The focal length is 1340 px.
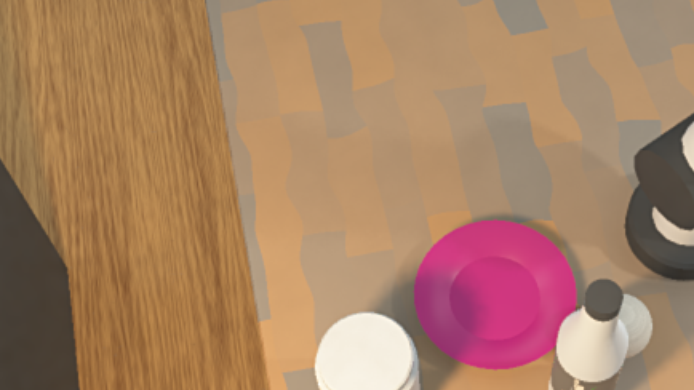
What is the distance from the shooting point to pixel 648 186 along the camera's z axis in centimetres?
121.1

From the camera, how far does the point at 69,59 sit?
2295 mm

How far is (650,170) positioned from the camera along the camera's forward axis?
1.19 meters

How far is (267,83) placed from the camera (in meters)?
1.43

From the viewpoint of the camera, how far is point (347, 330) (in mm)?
1164
